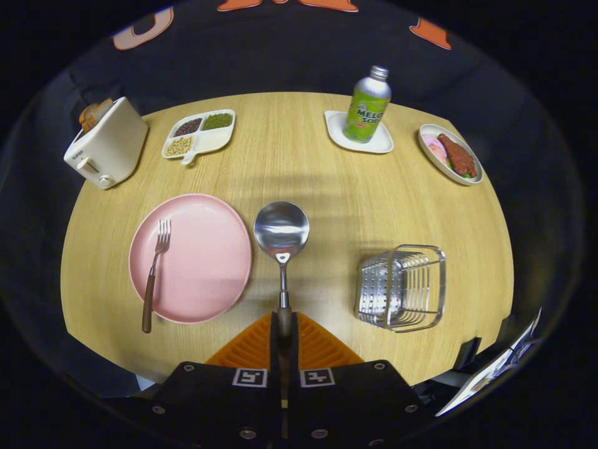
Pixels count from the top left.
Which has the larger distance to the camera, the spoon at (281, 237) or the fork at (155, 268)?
Farther: the fork
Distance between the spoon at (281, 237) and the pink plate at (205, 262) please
My estimate is 16.7 cm.
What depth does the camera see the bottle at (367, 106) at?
Close to 27.3 cm.
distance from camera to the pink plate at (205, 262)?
I'd estimate 26.2 cm.
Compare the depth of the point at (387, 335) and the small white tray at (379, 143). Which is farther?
The more distant is the small white tray at (379, 143).
